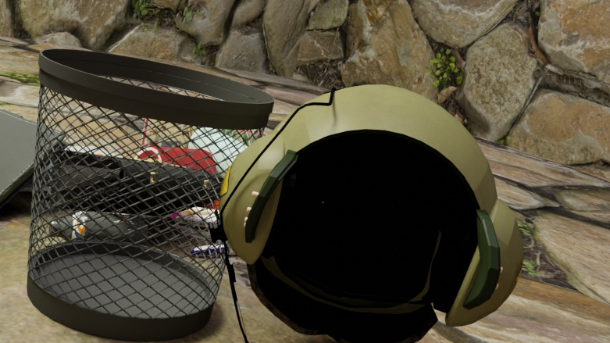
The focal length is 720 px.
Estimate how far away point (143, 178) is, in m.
0.844
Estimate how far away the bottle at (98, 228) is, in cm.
82.9
